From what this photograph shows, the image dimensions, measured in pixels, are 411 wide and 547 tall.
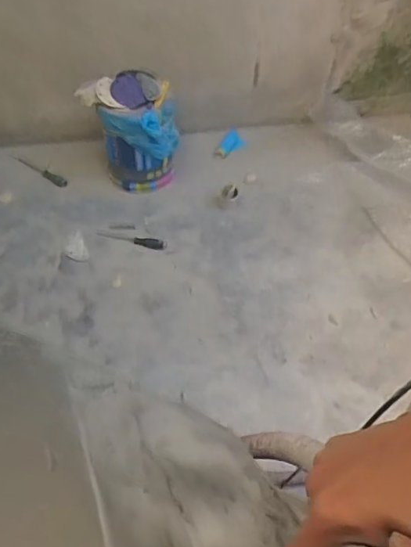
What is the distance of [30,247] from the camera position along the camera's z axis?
175.5cm

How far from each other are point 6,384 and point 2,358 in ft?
0.15

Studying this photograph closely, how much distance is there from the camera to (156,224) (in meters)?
1.80

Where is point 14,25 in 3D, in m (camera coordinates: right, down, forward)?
(-0.616, -0.801, 1.659)

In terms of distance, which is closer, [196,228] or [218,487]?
[218,487]

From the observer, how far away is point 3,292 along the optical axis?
5.429ft

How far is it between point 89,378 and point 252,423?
956 millimetres

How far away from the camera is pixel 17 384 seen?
1.595 ft

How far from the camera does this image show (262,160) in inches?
79.58

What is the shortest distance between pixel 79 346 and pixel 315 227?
90.1 centimetres

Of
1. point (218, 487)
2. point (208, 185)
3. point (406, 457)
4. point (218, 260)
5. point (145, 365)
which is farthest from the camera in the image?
point (208, 185)

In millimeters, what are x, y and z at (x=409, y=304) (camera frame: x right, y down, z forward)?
(652, 100, 1617)

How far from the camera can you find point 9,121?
1.97m

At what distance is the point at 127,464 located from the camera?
1.431 feet

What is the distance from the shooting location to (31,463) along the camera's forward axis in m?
0.41

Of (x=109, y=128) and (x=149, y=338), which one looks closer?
(x=149, y=338)

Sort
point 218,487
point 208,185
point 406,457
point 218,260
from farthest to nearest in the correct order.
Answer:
point 208,185
point 218,260
point 218,487
point 406,457

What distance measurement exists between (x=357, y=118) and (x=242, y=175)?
1.741 feet

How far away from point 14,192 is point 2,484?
5.401 ft

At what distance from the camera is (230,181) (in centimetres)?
201.3

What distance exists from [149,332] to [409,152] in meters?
1.23

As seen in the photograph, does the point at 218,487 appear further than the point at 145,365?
No

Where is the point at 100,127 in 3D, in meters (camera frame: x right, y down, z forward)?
(-0.382, -0.531, 1.866)
